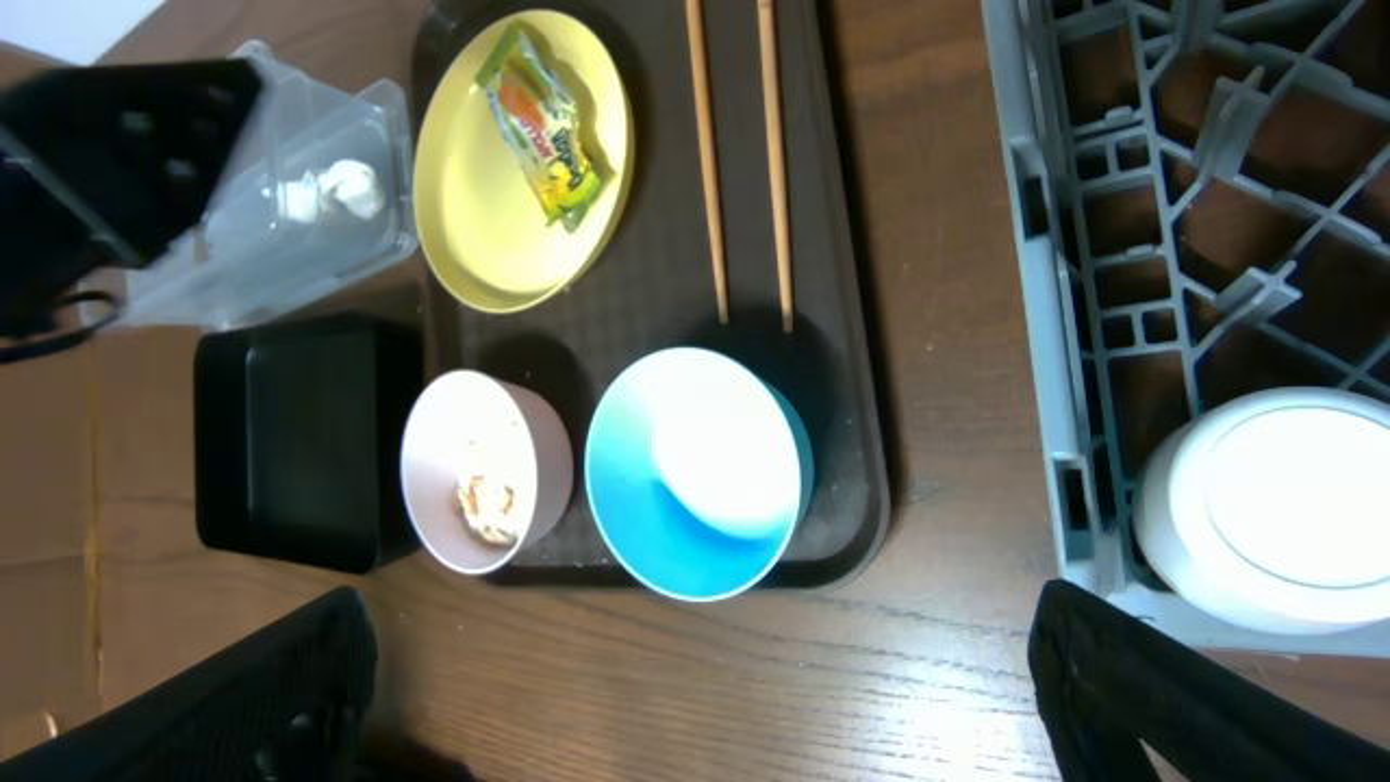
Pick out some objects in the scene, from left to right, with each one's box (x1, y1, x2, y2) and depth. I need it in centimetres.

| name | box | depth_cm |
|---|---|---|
| clear plastic container | [87, 41, 417, 330] | 49.2 |
| black plastic container | [195, 313, 424, 573] | 59.4 |
| white round container | [400, 371, 573, 576] | 39.6 |
| dark gray tray | [413, 0, 888, 589] | 40.0 |
| yellow plate | [415, 11, 634, 313] | 47.2 |
| snack packet | [476, 24, 604, 232] | 42.1 |
| blue bowl | [584, 348, 814, 602] | 38.1 |
| gray dish rack | [982, 0, 1390, 656] | 26.0 |
| white round container | [1134, 389, 1390, 634] | 16.9 |

